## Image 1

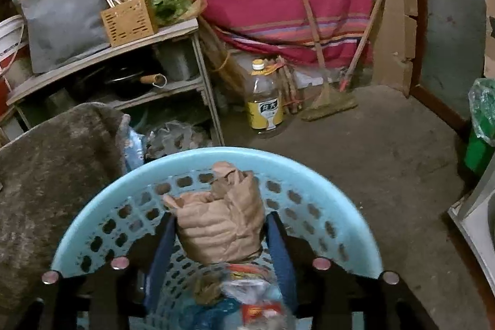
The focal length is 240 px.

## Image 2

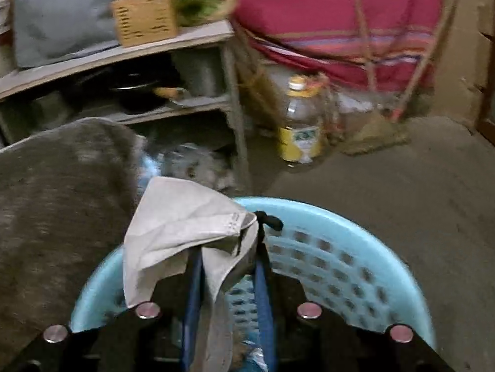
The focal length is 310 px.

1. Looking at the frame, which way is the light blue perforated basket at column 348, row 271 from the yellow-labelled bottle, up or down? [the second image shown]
Down.
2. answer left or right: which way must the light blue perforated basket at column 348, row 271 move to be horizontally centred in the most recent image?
Left.
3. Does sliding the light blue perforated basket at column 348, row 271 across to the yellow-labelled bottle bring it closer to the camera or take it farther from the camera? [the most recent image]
Farther.
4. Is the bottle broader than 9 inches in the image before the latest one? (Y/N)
N.
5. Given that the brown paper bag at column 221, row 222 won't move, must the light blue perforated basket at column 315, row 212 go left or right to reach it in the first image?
Left.
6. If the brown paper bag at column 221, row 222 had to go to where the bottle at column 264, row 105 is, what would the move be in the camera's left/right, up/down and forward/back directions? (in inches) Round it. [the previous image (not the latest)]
Right by 7 inches, up by 9 inches, forward by 34 inches.
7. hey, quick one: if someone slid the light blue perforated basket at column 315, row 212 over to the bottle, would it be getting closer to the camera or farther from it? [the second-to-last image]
Farther.
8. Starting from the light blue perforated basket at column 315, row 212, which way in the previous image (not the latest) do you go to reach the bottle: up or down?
Up.
